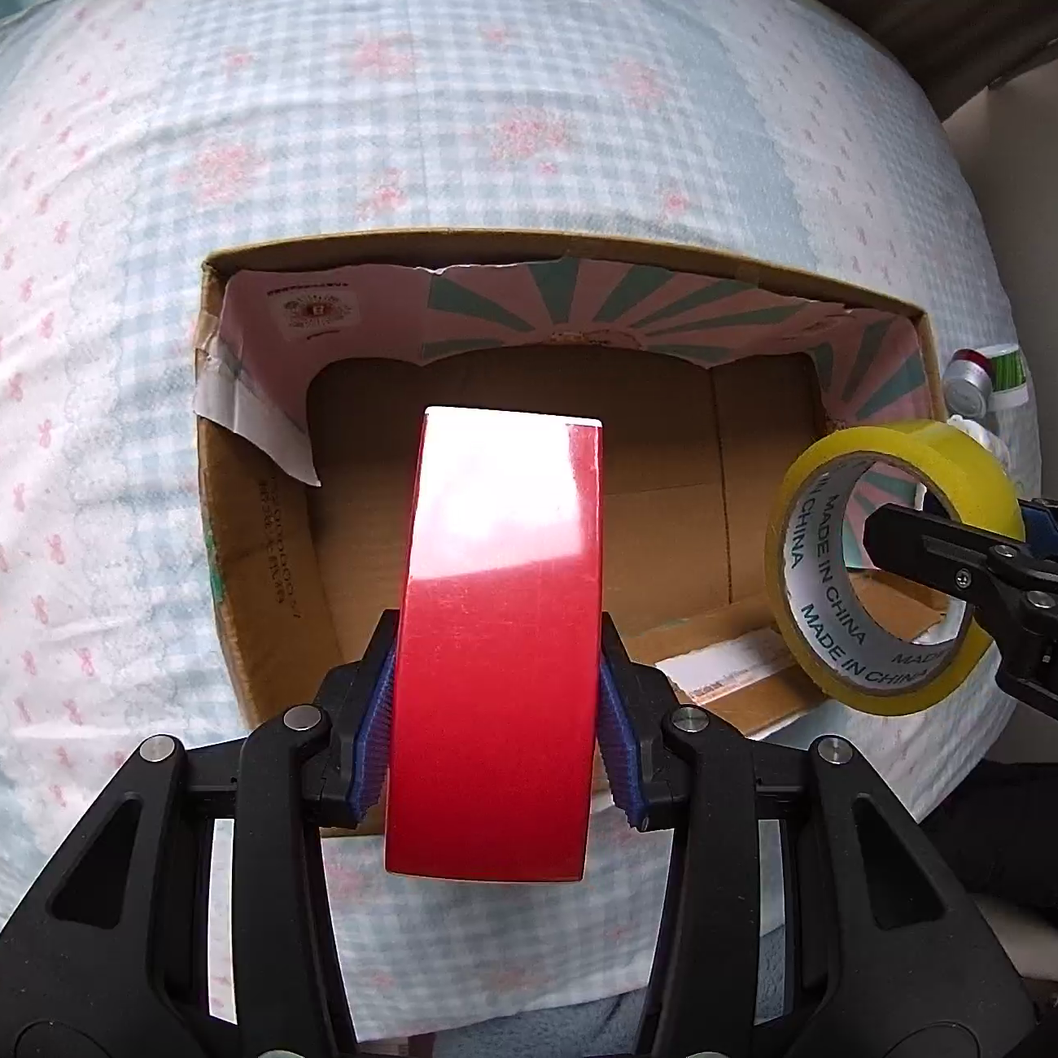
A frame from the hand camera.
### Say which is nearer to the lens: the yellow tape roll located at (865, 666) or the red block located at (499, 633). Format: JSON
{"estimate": "red block"}

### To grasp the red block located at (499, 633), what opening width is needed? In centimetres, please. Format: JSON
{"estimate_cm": 4}

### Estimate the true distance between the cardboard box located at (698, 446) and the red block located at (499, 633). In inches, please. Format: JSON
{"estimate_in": 8}

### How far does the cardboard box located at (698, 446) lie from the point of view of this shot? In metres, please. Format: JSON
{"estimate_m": 0.25}

